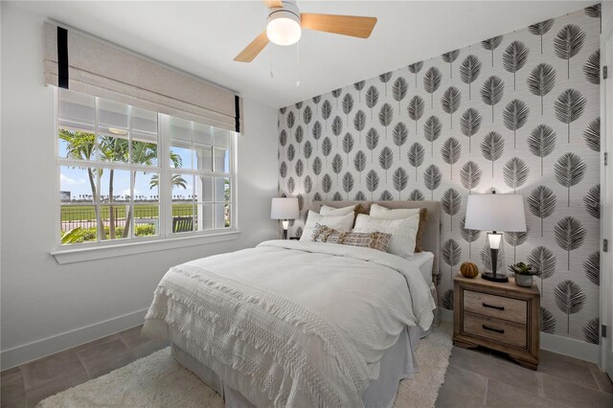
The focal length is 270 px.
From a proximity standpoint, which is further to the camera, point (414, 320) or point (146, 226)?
point (146, 226)

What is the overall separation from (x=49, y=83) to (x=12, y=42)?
328 millimetres

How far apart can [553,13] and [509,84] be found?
55 centimetres

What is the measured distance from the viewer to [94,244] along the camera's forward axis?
8.30ft

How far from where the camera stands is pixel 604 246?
198 centimetres

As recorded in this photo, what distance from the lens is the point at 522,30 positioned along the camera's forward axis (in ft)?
7.78

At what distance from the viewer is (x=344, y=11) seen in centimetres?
214

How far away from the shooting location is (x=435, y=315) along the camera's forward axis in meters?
2.63

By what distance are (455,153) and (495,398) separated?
204cm

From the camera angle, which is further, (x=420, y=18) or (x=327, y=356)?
(x=420, y=18)

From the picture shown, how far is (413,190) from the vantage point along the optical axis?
3016 mm

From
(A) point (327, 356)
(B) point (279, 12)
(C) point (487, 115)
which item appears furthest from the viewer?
(C) point (487, 115)

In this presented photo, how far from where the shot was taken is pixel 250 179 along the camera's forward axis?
13.1ft

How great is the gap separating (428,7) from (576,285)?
2499 millimetres

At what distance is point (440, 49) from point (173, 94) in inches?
111

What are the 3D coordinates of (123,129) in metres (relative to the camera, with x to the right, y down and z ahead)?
(-1.87, -0.76, 2.75)

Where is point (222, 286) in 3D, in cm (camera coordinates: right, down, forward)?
(-51, 50, 164)

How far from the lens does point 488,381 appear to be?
6.07 feet

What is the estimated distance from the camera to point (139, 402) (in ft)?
5.42

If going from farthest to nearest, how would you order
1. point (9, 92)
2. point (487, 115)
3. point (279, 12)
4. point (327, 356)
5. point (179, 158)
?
point (179, 158), point (487, 115), point (9, 92), point (279, 12), point (327, 356)

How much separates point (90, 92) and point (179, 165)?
1.07 meters

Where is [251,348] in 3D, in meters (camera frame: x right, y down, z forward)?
(-0.28, 0.72, 1.36)

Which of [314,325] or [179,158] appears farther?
[179,158]
